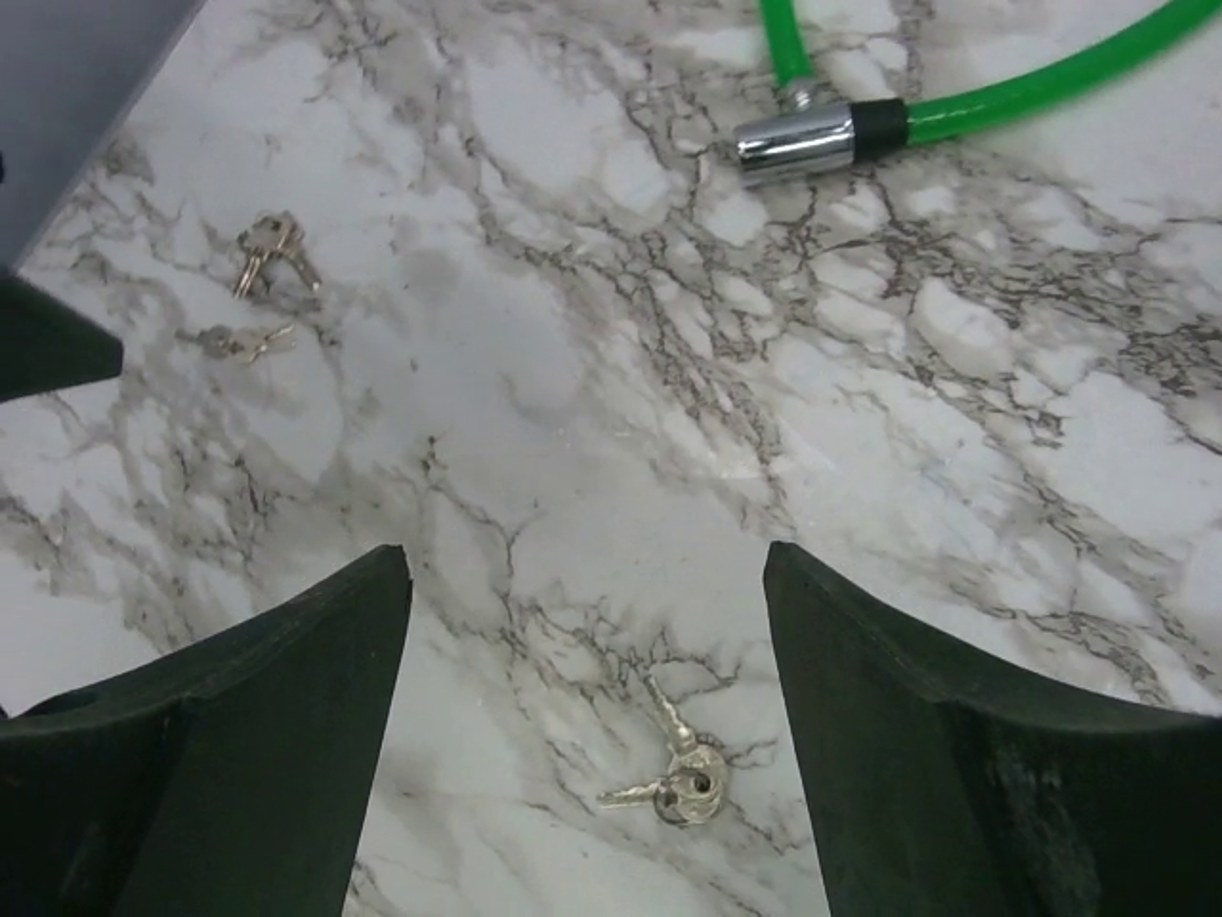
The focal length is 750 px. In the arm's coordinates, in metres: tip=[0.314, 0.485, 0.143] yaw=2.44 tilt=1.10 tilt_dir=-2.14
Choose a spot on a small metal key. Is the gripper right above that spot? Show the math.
Small metal key: at (684, 797)
Spot straight below the gripper: (688, 589)
Gap right in the image ≈ -0.004 m
Gap up in the image ≈ -0.070 m
Image right, in the arm's axes = (cos(yaw), sin(yaw)) = (cos(2.44), sin(2.44)) = (-0.764, 0.645)
Image up, in the arm's axes = (-sin(yaw), cos(yaw)) = (-0.645, -0.764)
Move = gap right * image right + gap up * image up = -0.004 * (-0.764, 0.645) + (-0.070) * (-0.645, -0.764) = (0.048, 0.051) m
Target = tip + move = (0.314, 0.485) + (0.048, 0.051) = (0.362, 0.536) m
Length of the move = sqrt(0.048^2 + 0.051^2) = 0.070 m
Lined up (within 0.02 m)? 0.070 >= 0.02, so no
